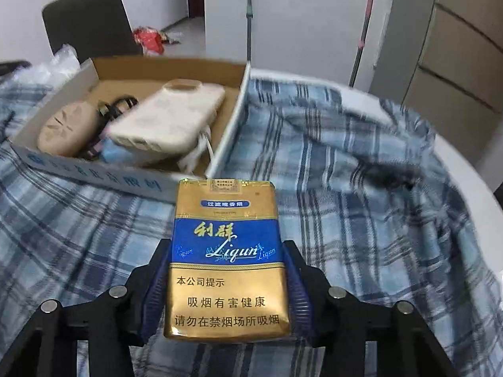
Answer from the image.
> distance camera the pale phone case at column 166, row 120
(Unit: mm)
Roughly 199 mm.
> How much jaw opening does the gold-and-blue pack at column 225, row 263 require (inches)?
Roughly 2.0 in.
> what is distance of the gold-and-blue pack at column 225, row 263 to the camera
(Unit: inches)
Roughly 4.1 in.
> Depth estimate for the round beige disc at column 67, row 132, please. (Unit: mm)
Roughly 215 mm.
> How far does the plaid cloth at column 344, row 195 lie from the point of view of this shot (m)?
Roughly 0.198 m.
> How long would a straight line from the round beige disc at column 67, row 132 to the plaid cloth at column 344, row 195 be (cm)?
Roughly 28.1 cm.
